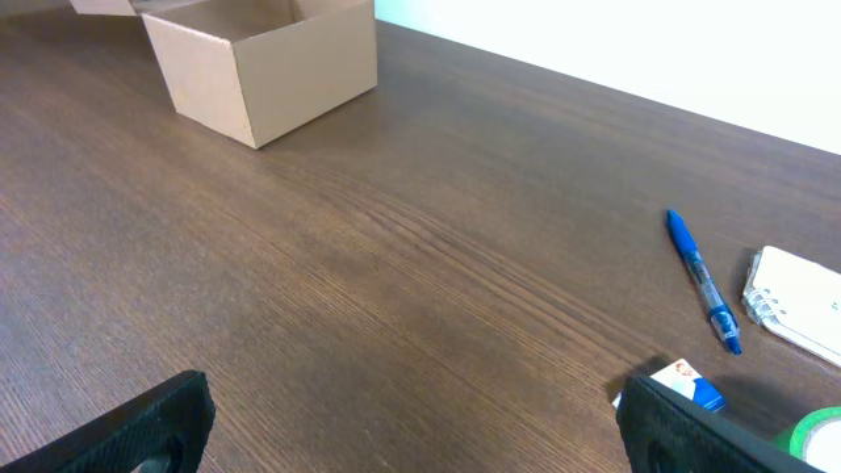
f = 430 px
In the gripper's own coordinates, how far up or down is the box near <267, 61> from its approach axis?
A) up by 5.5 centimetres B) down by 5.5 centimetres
A) up by 5.5 centimetres

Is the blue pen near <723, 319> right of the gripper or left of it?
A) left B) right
B) right

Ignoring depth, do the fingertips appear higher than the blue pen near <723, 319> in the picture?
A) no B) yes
A) no

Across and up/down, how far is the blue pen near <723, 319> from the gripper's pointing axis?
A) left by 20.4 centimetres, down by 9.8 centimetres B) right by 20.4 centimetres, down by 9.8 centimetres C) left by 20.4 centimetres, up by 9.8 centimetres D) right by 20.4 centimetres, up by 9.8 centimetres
B) right by 20.4 centimetres, down by 9.8 centimetres

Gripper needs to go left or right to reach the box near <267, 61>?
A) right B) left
B) left

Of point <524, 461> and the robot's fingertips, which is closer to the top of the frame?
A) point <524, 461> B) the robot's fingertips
B) the robot's fingertips

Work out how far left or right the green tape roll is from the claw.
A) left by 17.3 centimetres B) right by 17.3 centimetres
B) right by 17.3 centimetres

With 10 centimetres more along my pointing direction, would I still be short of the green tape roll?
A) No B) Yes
A) No

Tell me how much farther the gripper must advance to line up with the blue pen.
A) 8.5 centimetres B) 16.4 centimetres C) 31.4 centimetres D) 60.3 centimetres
B) 16.4 centimetres

